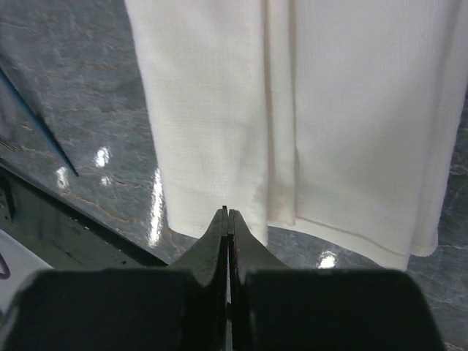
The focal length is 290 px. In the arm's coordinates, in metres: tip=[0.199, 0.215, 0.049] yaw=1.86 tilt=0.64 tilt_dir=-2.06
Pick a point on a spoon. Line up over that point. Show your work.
Spoon: at (36, 120)
Spot straight below the gripper: (250, 194)
Gap right in the picture ≈ -0.220 m
Gap up in the picture ≈ 0.018 m
Picture right, in the arm's axes = (cos(yaw), sin(yaw)) = (cos(1.86), sin(1.86)) = (-0.285, 0.958)
Picture up, in the arm's axes = (-sin(yaw), cos(yaw)) = (-0.958, -0.285)
Move = gap right × picture right + gap up × picture up = -0.220 × (-0.285, 0.958) + 0.018 × (-0.958, -0.285) = (0.045, -0.216) m
Goal = tip + move = (0.199, 0.215) + (0.045, -0.216) = (0.244, -0.001) m
Distance to move = √(0.045² + (-0.216)²) = 0.221 m
Lined up already (within 0.02 m)? 0.221 ≥ 0.02, so no
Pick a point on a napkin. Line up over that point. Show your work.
Napkin: at (292, 110)
Spot straight below the gripper: (250, 194)
Gap right in the picture ≈ 0.020 m
Gap up in the picture ≈ 0.050 m
Picture right, in the arm's axes = (cos(yaw), sin(yaw)) = (cos(1.86), sin(1.86)) = (-0.285, 0.958)
Picture up, in the arm's axes = (-sin(yaw), cos(yaw)) = (-0.958, -0.285)
Move = gap right × picture right + gap up × picture up = 0.020 × (-0.285, 0.958) + 0.050 × (-0.958, -0.285) = (-0.054, 0.005) m
Goal = tip + move = (0.199, 0.215) + (-0.054, 0.005) = (0.145, 0.220) m
Distance to move = √((-0.054)² + 0.005²) = 0.054 m
Lined up already (within 0.02 m)? 0.054 ≥ 0.02, so no
